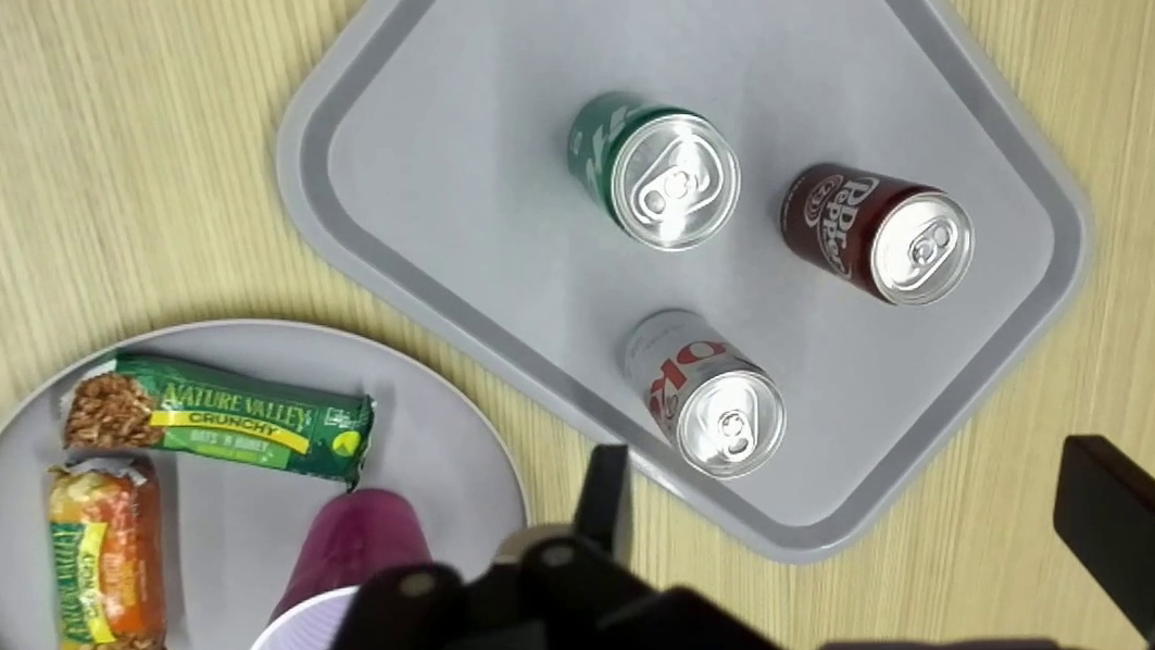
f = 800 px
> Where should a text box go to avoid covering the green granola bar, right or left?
right
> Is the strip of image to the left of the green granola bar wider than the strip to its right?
no
